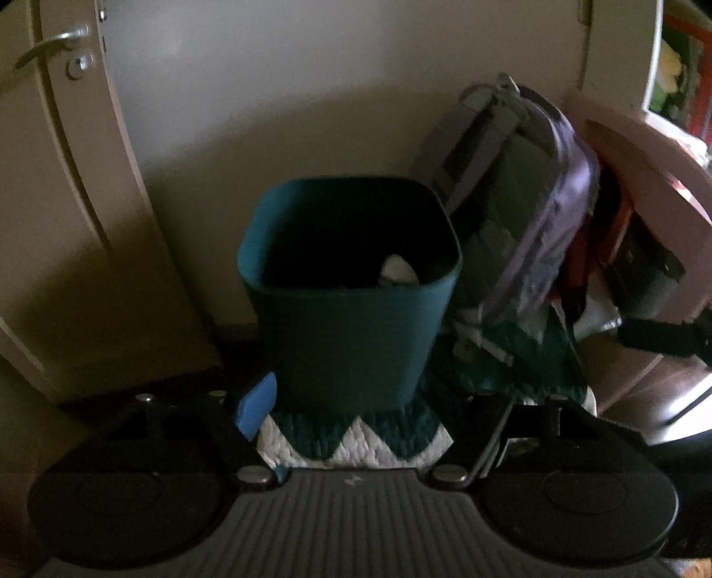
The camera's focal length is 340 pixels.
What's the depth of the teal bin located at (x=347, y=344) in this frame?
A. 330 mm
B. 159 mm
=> A
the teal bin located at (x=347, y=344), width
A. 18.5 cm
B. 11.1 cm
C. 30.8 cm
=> A
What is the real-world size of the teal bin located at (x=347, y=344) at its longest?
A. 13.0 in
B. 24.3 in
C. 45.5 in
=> A
